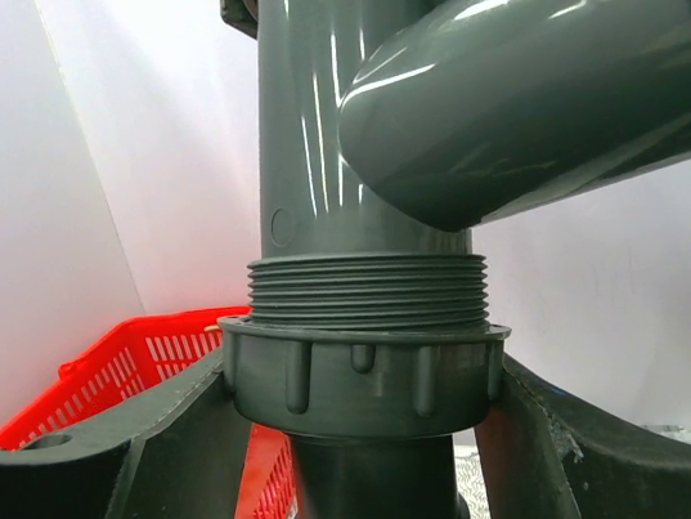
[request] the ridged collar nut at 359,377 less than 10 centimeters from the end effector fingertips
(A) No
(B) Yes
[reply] B
